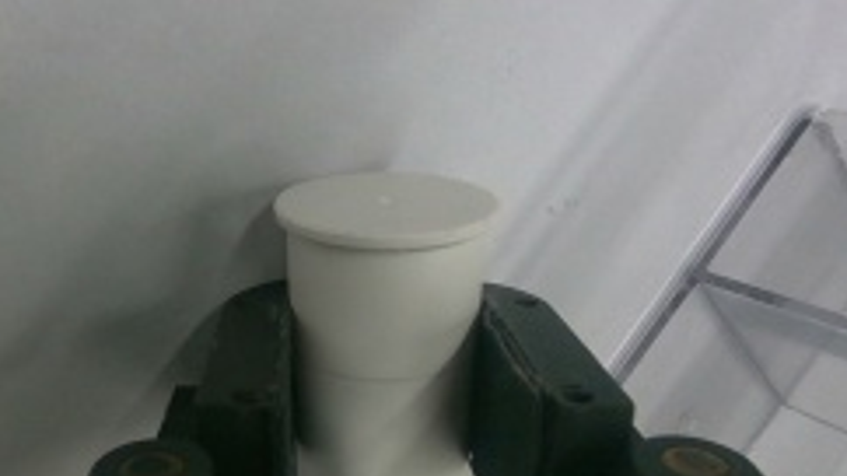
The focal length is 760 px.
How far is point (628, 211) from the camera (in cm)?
14.0
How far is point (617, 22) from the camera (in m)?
0.12
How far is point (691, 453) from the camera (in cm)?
7.2
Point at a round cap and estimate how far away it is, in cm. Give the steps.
Pixel: (355, 208)
Edge pixels: (278, 210), (495, 210)
Span in the image = 495 - 278 = 217 px
Physical span: about 2.3 cm
Distance from the camera = focal length * physical span / span in the image = 760 * 2.3 / 217 = 8.1 cm
